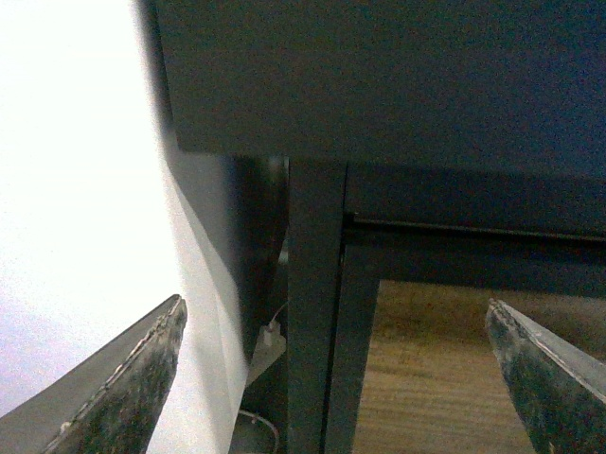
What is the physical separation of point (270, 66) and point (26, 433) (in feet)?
0.547

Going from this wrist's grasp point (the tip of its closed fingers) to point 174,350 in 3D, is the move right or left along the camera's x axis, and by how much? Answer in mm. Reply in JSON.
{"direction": "left", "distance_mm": 40}

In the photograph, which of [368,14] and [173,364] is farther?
[368,14]

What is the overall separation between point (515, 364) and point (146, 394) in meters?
0.084

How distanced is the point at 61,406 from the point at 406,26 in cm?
17.9

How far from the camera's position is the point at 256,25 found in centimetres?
17.2

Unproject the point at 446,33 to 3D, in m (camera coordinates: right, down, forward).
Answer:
(0.063, -0.087, 0.164)

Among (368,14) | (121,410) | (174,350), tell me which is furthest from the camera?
(368,14)

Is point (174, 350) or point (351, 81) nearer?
point (174, 350)

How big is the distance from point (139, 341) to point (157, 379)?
0.040 feet

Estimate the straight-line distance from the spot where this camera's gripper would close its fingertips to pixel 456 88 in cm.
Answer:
13.1

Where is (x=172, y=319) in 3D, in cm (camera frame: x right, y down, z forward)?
(-3.1, 2.1, 9.0)

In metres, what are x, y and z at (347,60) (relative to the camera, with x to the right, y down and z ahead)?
(0.021, -0.079, 0.174)

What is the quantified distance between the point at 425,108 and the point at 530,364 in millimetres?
132

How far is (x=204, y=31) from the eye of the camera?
179 millimetres

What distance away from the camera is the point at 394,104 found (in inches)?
7.12

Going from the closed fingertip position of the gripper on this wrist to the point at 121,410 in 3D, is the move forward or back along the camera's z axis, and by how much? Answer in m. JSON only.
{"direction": "back", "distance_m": 0.030}

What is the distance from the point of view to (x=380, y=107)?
182 millimetres

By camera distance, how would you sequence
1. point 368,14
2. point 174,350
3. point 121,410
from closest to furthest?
point 121,410, point 174,350, point 368,14

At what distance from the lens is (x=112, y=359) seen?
0.073 metres

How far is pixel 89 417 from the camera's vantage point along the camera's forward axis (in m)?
0.063

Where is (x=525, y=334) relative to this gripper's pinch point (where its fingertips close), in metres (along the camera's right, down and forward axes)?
(0.041, 0.002, -0.017)

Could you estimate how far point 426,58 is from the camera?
0.170 meters

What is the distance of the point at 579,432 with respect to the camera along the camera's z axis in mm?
71

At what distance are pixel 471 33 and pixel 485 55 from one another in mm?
12

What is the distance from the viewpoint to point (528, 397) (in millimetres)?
84

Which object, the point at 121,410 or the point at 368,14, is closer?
the point at 121,410
